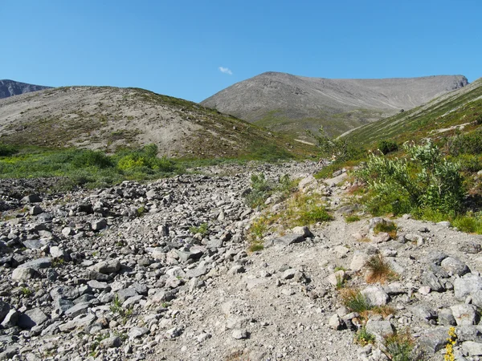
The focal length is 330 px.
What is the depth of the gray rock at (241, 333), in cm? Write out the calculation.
Opposite edges: (231, 334), (249, 334)
Actual size ≈ 27.7 cm
Apparent size = 249 − 231 = 18 px
Depth = focal length × actual size / apparent size = 330 × 27.7 / 18 = 507.8 cm
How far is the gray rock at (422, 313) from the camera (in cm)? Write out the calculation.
Opposite edges: (411, 308), (437, 316)
Actual size ≈ 39.1 cm
Apparent size = √((437 − 411)² + (316 − 308)²) = 27 px
Depth = focal length × actual size / apparent size = 330 × 39.1 / 27 = 477.9 cm
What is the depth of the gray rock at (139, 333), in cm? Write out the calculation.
Opposite edges: (127, 334), (148, 330)
Actual size ≈ 37.2 cm
Apparent size = √((148 − 127)² + (334 − 330)²) = 21 px
Depth = focal length × actual size / apparent size = 330 × 37.2 / 21 = 584.6 cm
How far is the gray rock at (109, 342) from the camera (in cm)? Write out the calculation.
Opposite edges: (100, 343), (121, 340)
Actual size ≈ 35.9 cm
Apparent size = √((121 − 100)² + (343 − 340)²) = 21 px
Depth = focal length × actual size / apparent size = 330 × 35.9 / 21 = 564.1 cm
